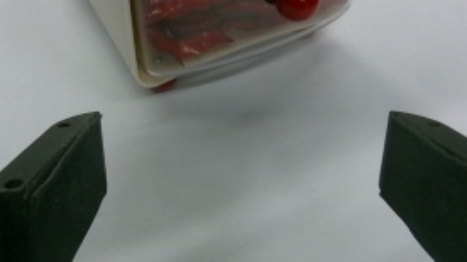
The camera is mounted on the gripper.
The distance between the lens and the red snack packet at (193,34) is 6.1 in.
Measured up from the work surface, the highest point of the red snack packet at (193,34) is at 1.8 in.
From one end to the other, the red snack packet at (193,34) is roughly 1.2 in.
